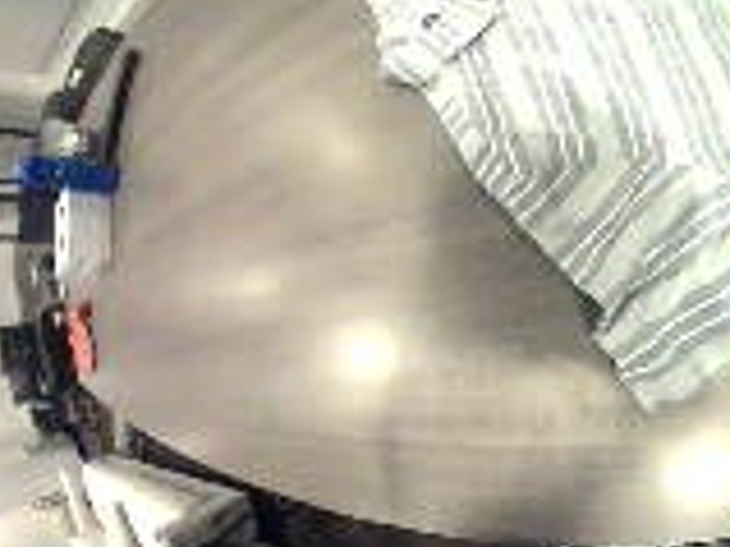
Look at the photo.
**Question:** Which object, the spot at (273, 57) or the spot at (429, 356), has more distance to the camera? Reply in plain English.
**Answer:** The more distant is the spot at (273, 57).

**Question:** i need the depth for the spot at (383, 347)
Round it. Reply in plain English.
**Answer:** It's roughly 0.32 metres from the lens.

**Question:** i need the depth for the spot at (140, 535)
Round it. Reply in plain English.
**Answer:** 1.34 metres, roughly.

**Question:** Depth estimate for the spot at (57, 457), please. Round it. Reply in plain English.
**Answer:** Its depth is about 2.88 metres.

